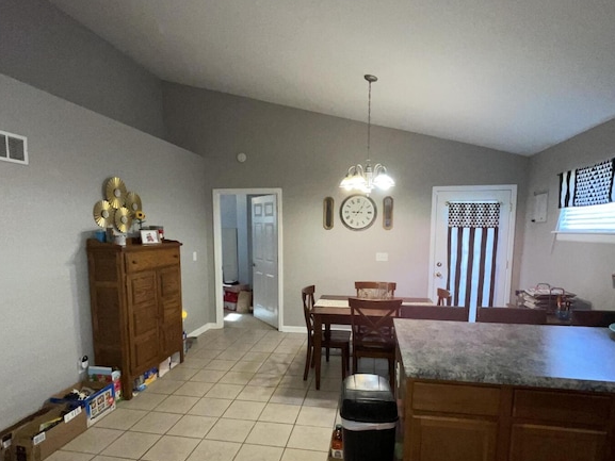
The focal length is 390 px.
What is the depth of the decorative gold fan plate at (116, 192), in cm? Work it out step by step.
Edges: (115, 176), (115, 208)
Real size ≈ 30.2 cm
Size in pixels = 208 - 176 = 32 px
Distance = focal length × real size / size in pixels = 390 × 30.2 / 32 = 368.1 cm
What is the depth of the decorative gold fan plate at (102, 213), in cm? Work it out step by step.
Edges: (103, 199), (102, 229)
Real size ≈ 26.5 cm
Size in pixels = √((103 - 102)² + (229 - 199)²) = 30 px
Distance = focal length × real size / size in pixels = 390 × 26.5 / 30 = 344.5 cm
